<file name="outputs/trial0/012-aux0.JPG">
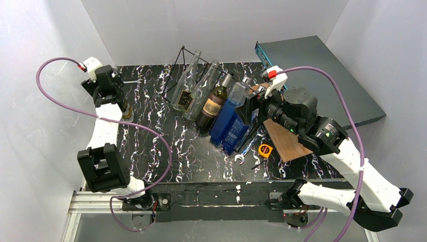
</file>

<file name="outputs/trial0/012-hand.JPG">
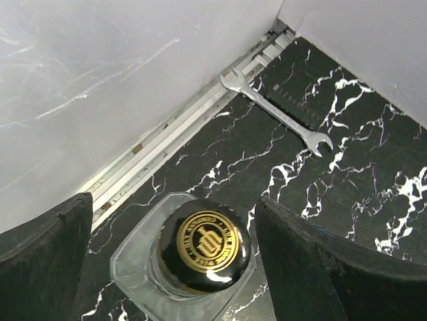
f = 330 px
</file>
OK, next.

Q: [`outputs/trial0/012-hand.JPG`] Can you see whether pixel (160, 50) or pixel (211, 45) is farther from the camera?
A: pixel (211, 45)
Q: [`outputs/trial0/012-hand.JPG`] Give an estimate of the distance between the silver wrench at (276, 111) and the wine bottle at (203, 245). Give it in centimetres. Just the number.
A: 36.8
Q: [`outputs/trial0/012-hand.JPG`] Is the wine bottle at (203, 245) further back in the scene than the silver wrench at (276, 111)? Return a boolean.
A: False
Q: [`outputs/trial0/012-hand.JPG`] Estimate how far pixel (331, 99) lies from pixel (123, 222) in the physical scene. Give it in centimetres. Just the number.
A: 32.0
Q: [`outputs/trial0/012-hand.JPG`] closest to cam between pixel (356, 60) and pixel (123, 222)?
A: pixel (123, 222)
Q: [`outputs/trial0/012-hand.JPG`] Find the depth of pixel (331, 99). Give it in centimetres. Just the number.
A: 46.7
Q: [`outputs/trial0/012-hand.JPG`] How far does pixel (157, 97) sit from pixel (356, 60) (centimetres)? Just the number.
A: 28.3
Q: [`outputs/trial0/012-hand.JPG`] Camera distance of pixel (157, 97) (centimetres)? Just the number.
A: 39.1
